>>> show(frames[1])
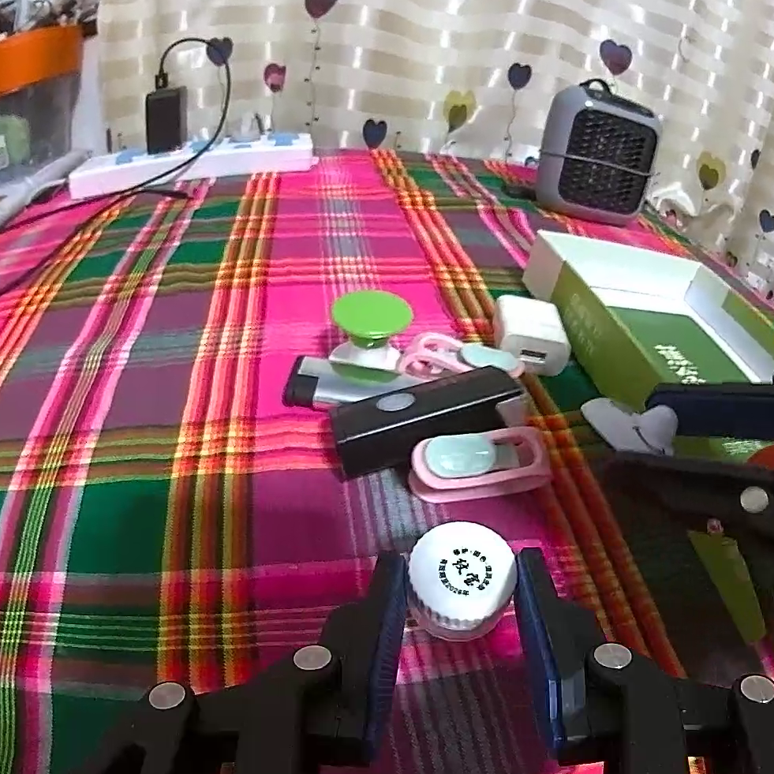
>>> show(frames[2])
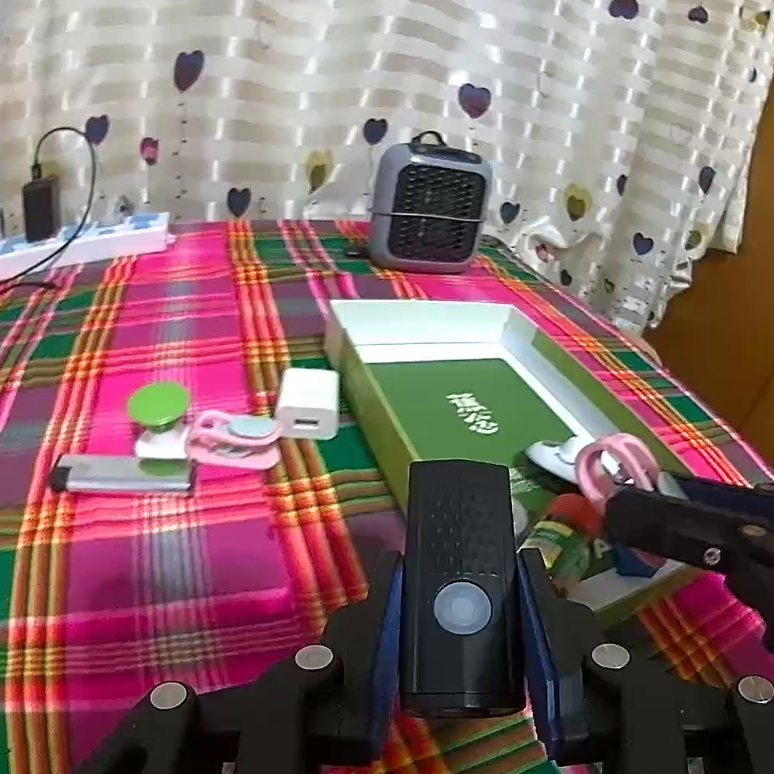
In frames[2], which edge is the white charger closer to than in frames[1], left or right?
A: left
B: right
A
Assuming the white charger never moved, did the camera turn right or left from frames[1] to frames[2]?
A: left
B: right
B
